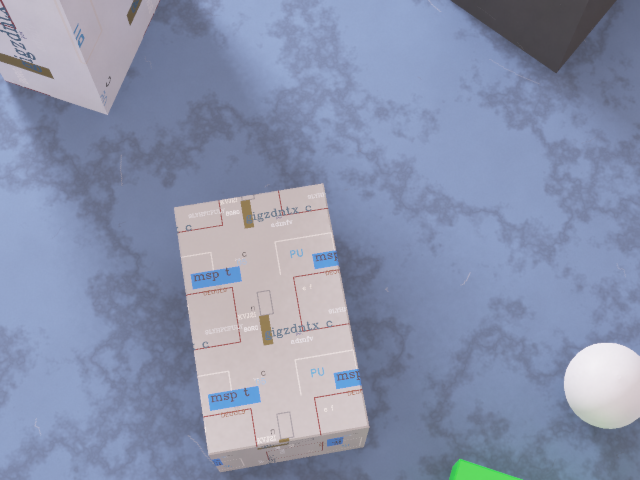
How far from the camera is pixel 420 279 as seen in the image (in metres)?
0.592

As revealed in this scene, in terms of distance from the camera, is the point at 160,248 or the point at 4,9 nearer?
the point at 4,9

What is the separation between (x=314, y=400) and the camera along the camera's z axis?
506 millimetres

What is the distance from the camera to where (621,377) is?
0.532 meters

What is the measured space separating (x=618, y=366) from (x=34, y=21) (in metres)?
0.331

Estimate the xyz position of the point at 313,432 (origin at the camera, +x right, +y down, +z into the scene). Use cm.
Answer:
(-0.3, 8.8, 50.1)

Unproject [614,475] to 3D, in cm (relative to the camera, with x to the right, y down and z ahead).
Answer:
(15.0, 12.0, 55.9)

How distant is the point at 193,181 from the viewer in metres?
0.610

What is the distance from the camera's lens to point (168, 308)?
1.925 feet

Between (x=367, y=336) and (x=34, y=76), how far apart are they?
0.232 m

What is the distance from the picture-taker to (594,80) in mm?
631

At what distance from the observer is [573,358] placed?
55.6cm

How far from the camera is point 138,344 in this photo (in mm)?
580

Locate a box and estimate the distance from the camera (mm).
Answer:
(270, 328), 517 mm

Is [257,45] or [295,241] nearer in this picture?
[295,241]

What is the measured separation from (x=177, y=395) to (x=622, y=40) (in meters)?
0.325

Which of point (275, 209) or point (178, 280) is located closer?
point (275, 209)

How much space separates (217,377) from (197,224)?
0.076 metres
